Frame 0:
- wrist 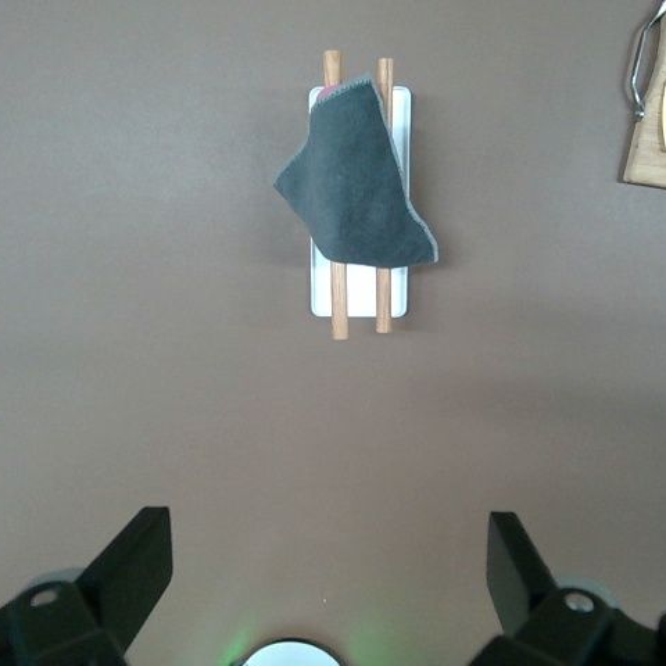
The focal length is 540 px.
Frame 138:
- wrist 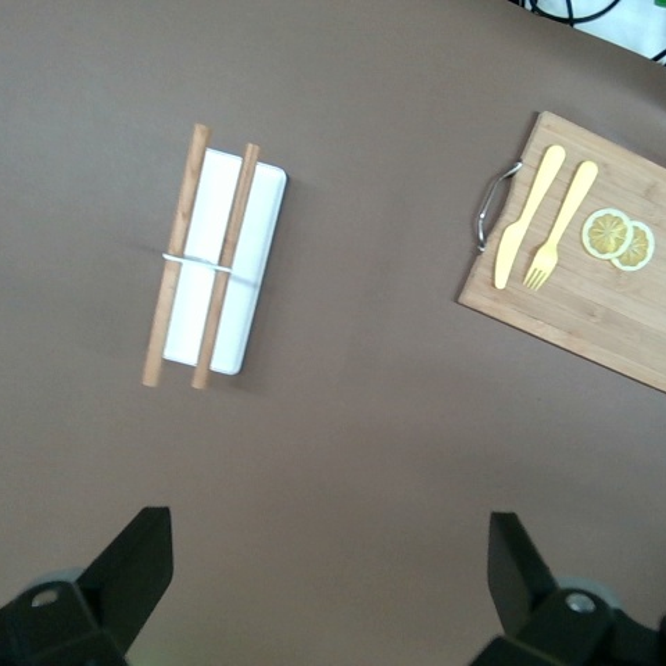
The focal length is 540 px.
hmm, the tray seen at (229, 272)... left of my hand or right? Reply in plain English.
To line up with the tray seen at (229, 272), the gripper must shift left.
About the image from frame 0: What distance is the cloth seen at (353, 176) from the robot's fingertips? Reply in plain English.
Distance from the claw tips to the cloth seen at (353, 176) is estimated at 35.3cm.
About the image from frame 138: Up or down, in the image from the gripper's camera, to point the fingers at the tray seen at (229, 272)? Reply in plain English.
Aiming the end effector at the tray seen at (229, 272) requires, in the camera image, a move up.
